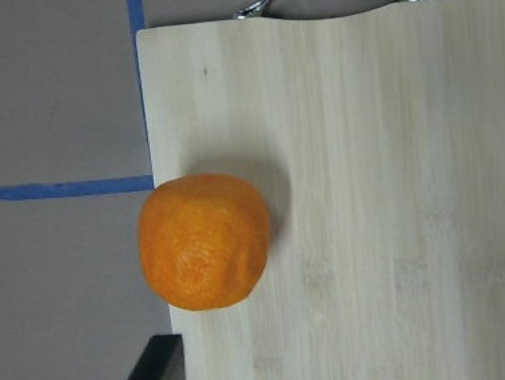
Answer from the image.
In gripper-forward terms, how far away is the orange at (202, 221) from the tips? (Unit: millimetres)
163 millimetres
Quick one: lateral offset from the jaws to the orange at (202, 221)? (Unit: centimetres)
left by 7.5 centimetres
